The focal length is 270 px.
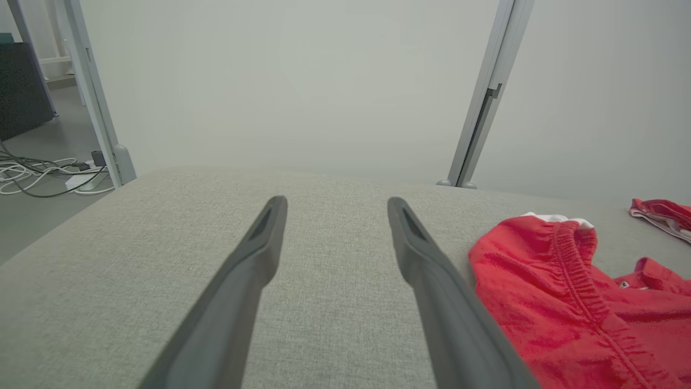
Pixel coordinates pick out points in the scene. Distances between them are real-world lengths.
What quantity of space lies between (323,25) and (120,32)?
0.518 metres

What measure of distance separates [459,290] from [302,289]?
19.0 centimetres

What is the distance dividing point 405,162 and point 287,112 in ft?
1.135

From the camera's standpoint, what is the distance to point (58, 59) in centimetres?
243.9

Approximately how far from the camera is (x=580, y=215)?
38.4cm

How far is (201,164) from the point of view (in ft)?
2.635

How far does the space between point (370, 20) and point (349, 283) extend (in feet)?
1.857

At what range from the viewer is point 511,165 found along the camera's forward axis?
27.82 inches

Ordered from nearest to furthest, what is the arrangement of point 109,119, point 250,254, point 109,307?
point 250,254 < point 109,307 < point 109,119

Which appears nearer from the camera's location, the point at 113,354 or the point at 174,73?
the point at 113,354

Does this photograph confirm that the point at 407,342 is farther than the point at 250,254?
Yes

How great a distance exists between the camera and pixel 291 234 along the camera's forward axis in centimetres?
29.5

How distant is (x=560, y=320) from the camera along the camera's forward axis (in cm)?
19.2

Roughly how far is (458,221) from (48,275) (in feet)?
1.429

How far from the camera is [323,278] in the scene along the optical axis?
244 millimetres

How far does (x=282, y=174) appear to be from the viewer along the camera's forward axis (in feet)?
1.457

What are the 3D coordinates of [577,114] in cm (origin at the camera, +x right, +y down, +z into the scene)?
(56.7, -17.7, 62.5)

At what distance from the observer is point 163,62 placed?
26.16 inches

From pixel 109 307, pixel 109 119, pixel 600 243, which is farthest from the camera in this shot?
pixel 109 119

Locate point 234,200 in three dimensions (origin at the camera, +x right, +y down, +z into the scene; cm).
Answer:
(-14.7, 1.8, 35.4)

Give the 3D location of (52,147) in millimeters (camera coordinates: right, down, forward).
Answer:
(-1565, -213, 1340)

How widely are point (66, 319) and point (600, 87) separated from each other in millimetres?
965

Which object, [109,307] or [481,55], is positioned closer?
[109,307]
